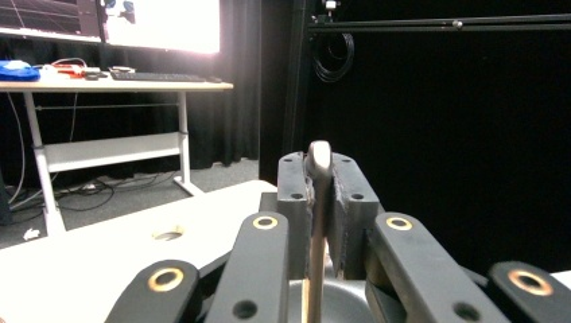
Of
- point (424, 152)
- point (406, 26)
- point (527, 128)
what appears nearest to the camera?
point (527, 128)

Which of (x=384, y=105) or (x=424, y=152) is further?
(x=384, y=105)

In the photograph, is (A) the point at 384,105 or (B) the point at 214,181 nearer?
(A) the point at 384,105

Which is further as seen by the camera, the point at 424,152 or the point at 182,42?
the point at 182,42

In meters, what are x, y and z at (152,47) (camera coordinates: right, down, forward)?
(-0.739, -0.636, 1.609)

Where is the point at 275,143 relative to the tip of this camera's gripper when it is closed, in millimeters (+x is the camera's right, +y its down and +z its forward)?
(-68, -109, 1438)

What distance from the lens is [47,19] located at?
4.302ft

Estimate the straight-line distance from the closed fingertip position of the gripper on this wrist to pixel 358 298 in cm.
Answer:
28.8

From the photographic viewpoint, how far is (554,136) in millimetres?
857

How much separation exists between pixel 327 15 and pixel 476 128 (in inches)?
31.15

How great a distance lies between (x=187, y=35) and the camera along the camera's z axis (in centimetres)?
166.1

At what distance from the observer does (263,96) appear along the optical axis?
1430 mm

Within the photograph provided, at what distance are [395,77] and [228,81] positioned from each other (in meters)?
1.43

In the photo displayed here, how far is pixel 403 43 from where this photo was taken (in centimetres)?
114.6

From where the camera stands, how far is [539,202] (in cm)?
90.6

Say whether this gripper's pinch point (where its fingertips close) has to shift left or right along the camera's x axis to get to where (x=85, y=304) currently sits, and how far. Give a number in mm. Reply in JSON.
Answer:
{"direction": "left", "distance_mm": 227}

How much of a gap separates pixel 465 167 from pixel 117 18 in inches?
67.90

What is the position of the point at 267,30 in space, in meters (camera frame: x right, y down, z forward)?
(-0.087, -0.601, 1.323)

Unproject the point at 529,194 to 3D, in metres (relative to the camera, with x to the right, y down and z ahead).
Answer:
(0.772, 0.101, 0.920)

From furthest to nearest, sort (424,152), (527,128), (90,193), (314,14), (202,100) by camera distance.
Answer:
(202,100)
(90,193)
(314,14)
(424,152)
(527,128)

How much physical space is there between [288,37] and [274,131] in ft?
1.52

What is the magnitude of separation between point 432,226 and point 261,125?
0.90 m

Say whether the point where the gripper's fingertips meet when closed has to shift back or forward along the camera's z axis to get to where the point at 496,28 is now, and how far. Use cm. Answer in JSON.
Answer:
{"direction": "forward", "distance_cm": 74.6}

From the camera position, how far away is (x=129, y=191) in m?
1.87

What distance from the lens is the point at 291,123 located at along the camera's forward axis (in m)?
1.51

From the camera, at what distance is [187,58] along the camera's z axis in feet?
6.55

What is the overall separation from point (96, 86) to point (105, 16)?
0.53 meters
